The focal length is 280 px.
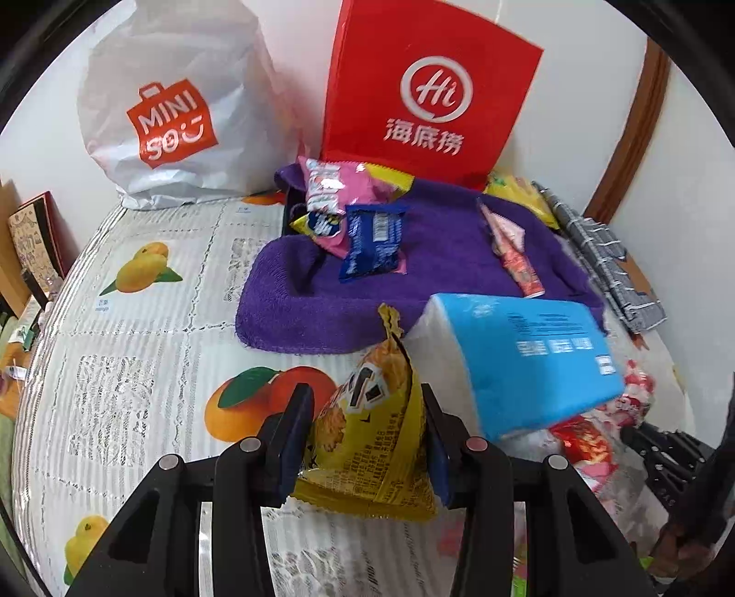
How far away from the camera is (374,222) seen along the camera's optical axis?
0.658ft

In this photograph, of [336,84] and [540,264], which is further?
[540,264]

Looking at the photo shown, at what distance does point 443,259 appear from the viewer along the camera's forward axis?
0.263m

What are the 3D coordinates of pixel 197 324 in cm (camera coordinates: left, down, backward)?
(11.5, 0.4, -17.4)

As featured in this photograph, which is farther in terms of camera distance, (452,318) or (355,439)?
(452,318)

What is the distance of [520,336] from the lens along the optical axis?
140 mm

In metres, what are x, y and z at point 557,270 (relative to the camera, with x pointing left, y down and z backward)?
(-0.240, -0.060, -0.284)

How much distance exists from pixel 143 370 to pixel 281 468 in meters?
0.145

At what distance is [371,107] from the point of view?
0.245m

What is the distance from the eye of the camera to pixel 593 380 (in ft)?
0.442

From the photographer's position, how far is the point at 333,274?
221mm

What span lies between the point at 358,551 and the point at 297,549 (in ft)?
0.101

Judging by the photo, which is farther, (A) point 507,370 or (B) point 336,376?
(B) point 336,376

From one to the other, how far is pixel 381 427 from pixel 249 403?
10.2 cm

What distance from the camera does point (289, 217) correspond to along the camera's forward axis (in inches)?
8.53

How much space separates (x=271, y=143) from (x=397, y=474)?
1.005ft

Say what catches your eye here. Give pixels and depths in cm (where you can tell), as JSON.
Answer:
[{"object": "blue biscuit pack", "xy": [375, 241], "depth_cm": 20.5}, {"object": "white plastic bag", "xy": [174, 109]}, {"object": "yellow triangular snack bag", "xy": [372, 441], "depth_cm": 7.9}, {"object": "purple towel", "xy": [440, 256], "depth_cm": 26.5}, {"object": "red paper bag", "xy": [426, 96], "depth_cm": 23.4}]

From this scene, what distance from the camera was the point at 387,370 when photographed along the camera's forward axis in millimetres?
78
